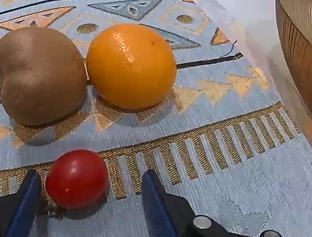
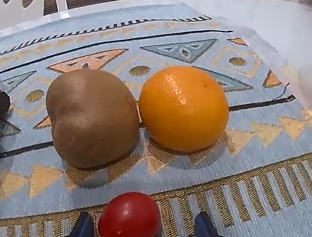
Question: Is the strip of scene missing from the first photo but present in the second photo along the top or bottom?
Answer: Top

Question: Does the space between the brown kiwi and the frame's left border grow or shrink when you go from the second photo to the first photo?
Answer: Shrink

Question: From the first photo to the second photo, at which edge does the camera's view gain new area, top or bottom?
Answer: Top

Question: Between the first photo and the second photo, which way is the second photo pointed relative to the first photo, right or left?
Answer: Left

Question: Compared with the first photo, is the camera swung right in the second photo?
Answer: No

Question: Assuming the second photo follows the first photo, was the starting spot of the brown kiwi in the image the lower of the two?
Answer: No

